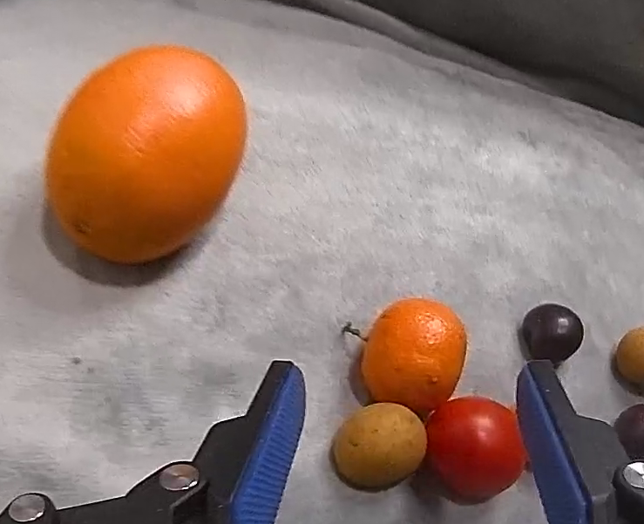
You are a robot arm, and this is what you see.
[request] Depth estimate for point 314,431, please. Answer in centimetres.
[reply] Roughly 15.9 centimetres.
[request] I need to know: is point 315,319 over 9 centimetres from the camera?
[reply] Yes
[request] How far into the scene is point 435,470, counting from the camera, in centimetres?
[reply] It's roughly 15.3 centimetres from the lens.
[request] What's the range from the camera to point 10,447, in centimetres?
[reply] Around 12.7 centimetres.
